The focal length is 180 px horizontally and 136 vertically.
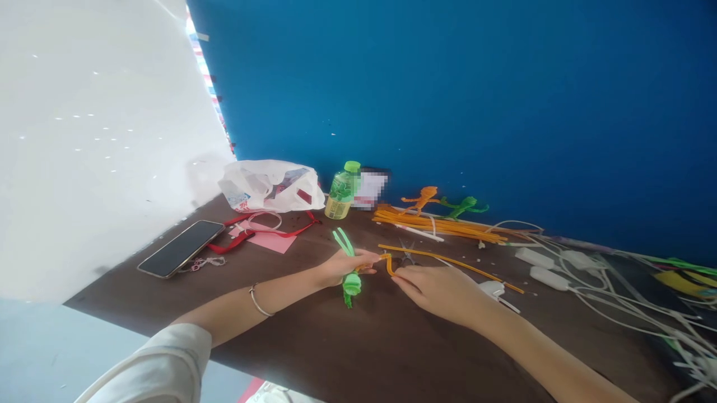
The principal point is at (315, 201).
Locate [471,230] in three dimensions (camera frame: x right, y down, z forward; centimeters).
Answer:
(41.7, 10.4, 47.8)

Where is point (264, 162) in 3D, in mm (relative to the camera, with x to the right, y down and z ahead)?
(-113, -113, 397)

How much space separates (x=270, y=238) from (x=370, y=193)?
304mm

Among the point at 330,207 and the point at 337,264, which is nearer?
the point at 337,264

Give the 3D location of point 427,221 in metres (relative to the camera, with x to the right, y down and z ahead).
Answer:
(0.308, 0.074, 0.494)

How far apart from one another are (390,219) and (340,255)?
0.777 ft

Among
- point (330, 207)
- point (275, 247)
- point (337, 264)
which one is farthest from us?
point (330, 207)

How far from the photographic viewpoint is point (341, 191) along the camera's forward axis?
1.285 ft

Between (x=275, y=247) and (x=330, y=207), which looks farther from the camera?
(x=330, y=207)

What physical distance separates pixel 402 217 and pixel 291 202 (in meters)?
0.313

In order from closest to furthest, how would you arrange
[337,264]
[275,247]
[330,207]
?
1. [337,264]
2. [275,247]
3. [330,207]

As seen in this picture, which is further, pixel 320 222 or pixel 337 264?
pixel 320 222

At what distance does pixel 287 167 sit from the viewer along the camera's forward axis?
0.394 m

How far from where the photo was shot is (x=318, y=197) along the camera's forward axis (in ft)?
1.173

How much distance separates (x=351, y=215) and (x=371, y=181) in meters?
0.137

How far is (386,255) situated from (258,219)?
31.7 cm

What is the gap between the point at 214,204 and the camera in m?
0.502

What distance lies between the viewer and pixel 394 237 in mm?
449

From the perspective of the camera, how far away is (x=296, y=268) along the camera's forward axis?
1.210 ft

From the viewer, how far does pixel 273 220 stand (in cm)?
46.3

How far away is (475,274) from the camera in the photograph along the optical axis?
1.253 feet

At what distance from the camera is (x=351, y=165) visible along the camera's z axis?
0.356 m

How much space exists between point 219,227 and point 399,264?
16.36 inches
